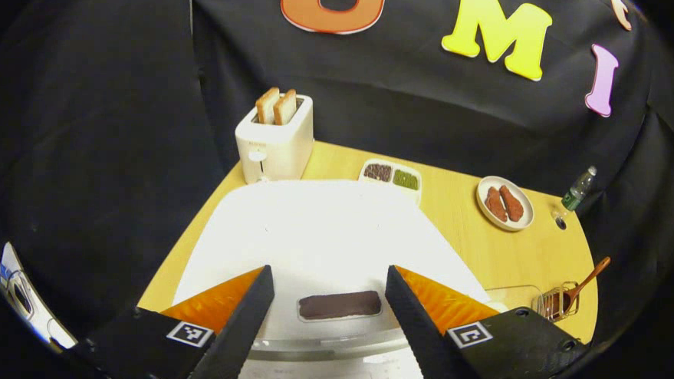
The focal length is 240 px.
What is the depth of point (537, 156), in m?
0.631
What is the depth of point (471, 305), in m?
0.093
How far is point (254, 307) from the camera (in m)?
0.111
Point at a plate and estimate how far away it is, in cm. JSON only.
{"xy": [494, 181], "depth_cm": 58.7}
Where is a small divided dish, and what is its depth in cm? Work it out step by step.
Pixel: (386, 171)
Opposite edges: (363, 165), (421, 189)
Size in the image = sqrt((421 - 363)^2 + (189 - 165)^2) = 63 px
True size: about 15.3 cm
Depth = focal length * true size / size in the image = 240 * 15.3 / 63 = 58.3 cm
